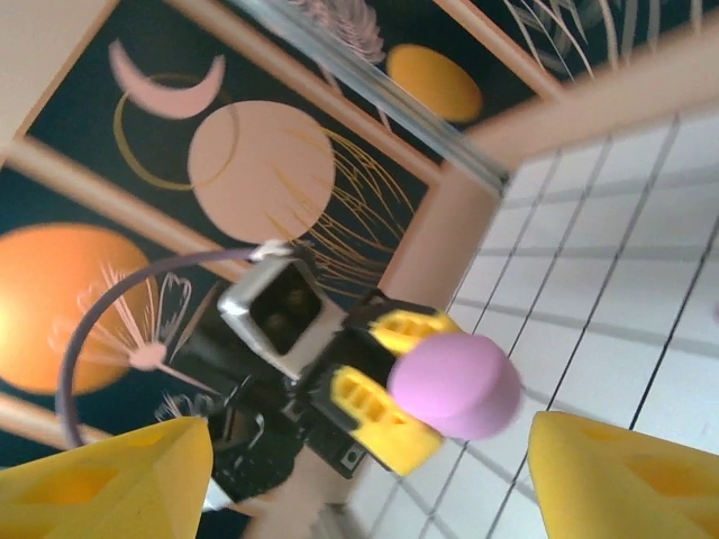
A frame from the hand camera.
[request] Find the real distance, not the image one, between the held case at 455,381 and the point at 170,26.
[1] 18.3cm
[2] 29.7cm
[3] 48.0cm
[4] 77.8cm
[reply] 4
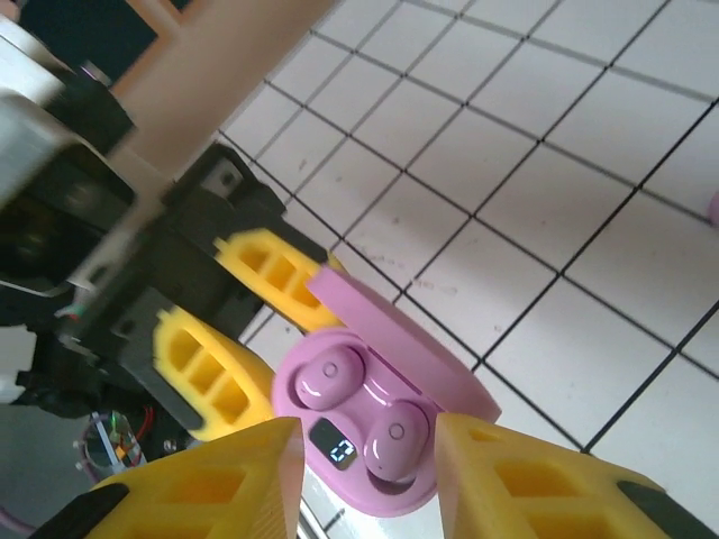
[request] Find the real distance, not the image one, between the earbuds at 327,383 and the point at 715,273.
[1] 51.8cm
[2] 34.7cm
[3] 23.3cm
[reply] 2
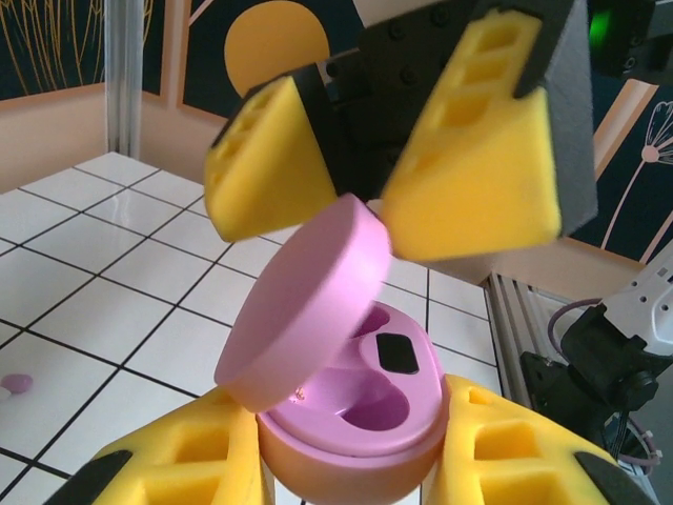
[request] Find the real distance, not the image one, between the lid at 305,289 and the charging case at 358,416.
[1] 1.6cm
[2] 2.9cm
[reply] 2
